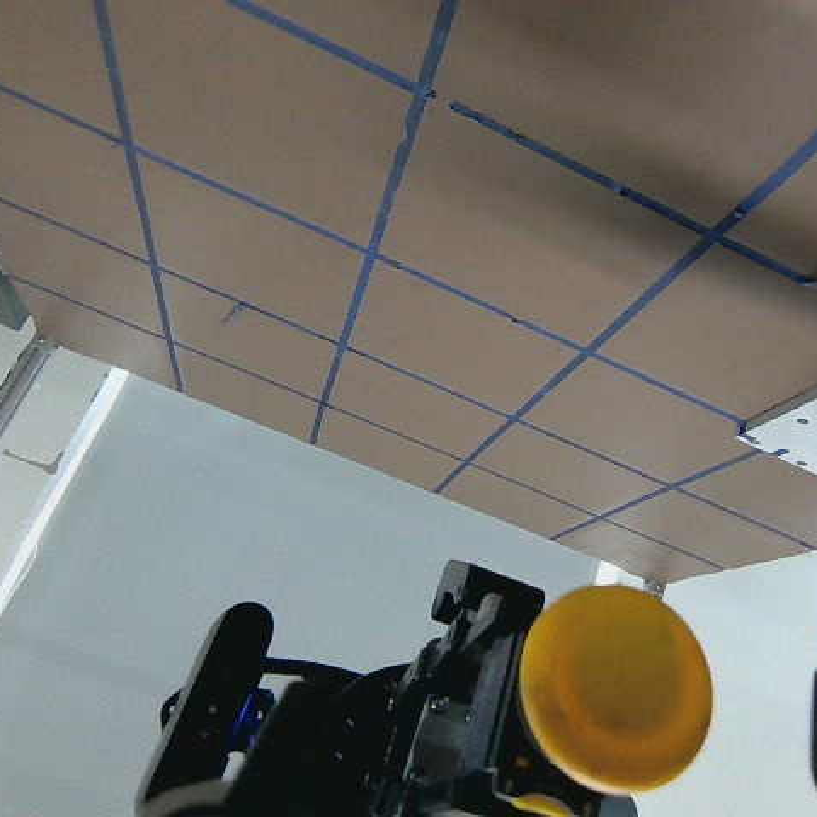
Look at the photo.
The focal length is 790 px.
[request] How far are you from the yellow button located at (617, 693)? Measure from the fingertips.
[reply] 1.0 centimeters
